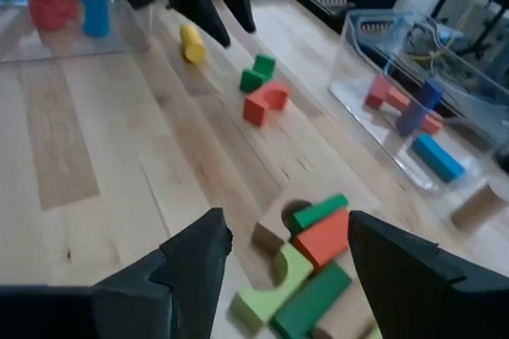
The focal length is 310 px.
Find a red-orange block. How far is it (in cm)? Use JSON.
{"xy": [321, 242], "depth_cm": 26.2}
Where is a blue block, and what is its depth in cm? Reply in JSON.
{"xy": [449, 170], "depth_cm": 38.2}
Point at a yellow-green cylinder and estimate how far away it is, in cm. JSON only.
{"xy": [194, 49], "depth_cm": 43.5}
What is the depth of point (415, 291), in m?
0.07
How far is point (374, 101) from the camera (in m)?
0.46
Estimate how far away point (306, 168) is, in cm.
35.8
